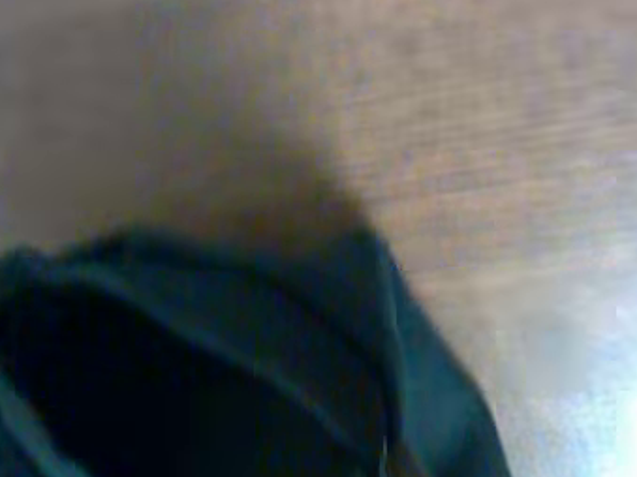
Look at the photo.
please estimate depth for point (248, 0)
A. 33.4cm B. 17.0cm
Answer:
B
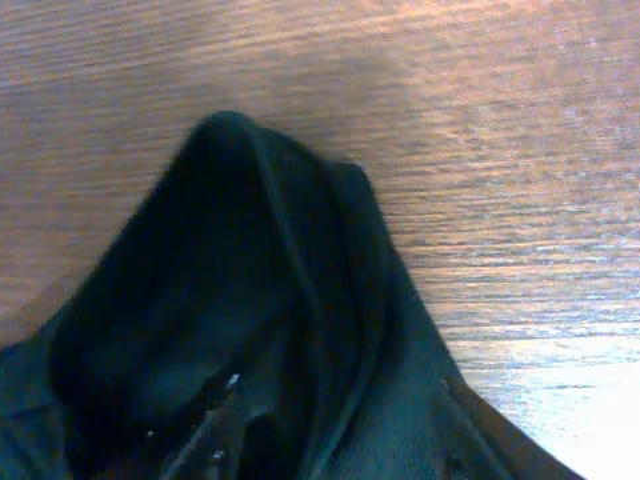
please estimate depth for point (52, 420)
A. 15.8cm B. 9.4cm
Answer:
A
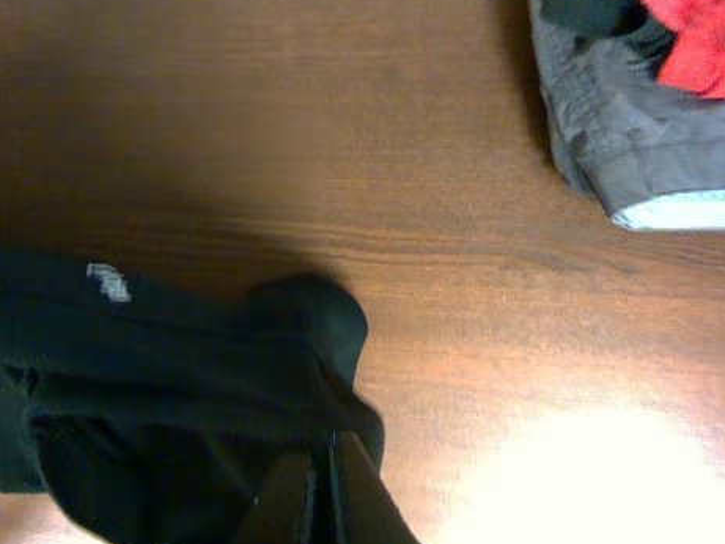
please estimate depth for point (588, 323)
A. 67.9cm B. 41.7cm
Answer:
B
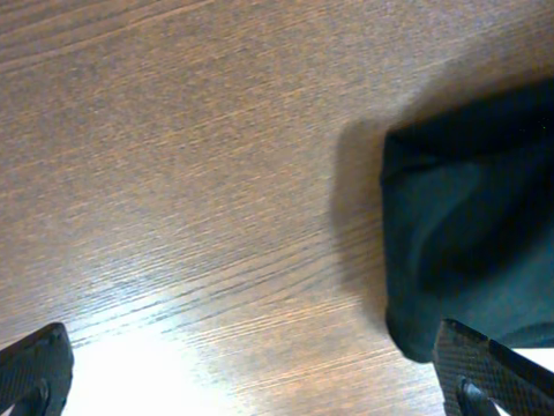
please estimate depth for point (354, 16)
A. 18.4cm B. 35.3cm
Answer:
A
